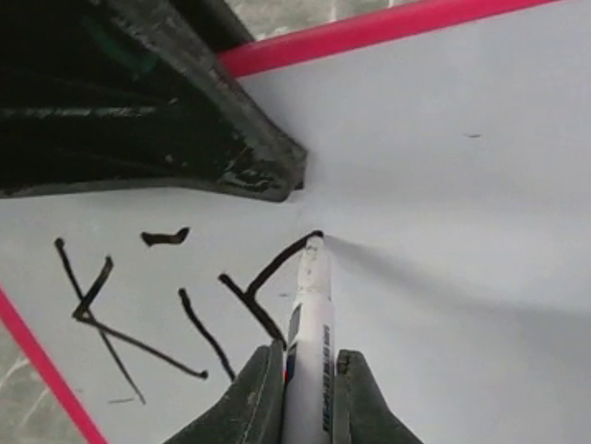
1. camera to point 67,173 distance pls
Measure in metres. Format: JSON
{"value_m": 0.165}
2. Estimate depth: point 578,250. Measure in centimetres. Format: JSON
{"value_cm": 18.6}
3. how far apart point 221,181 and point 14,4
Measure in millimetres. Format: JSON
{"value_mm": 60}
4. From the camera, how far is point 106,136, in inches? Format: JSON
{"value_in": 6.4}
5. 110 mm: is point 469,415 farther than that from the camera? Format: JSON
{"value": true}
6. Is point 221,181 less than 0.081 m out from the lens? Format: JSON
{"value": false}
